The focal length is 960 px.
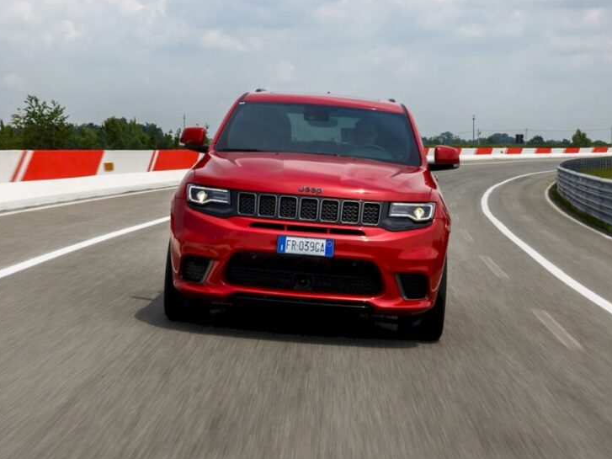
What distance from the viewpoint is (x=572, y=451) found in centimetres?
425

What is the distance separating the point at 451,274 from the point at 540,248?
3825 millimetres

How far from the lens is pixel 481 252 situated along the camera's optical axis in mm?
12628

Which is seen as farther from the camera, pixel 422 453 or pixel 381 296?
pixel 381 296

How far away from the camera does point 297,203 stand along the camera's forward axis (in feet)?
20.4

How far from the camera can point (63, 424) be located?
429cm

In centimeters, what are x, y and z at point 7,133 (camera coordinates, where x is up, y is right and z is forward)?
(680, -2111, 6779)

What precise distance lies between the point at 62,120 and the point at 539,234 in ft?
132

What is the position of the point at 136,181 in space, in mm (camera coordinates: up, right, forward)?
(1177, -4151, 23483)

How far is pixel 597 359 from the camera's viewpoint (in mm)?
6315

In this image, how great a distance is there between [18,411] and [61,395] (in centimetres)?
33

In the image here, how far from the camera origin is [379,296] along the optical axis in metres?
6.19

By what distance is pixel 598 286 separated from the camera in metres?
9.94

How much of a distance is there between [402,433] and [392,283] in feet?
6.29

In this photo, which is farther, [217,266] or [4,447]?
[217,266]

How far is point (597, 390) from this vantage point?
17.9ft

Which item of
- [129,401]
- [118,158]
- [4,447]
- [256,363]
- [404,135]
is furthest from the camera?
[118,158]

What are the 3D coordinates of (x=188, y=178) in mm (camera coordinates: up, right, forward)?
(354, -806, 6597)

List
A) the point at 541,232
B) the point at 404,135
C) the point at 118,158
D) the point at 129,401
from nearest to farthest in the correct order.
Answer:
1. the point at 129,401
2. the point at 404,135
3. the point at 541,232
4. the point at 118,158

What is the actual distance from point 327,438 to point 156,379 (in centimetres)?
132

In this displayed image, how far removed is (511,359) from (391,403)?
1.52 meters

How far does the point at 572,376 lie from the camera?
5776mm

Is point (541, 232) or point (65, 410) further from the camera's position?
point (541, 232)
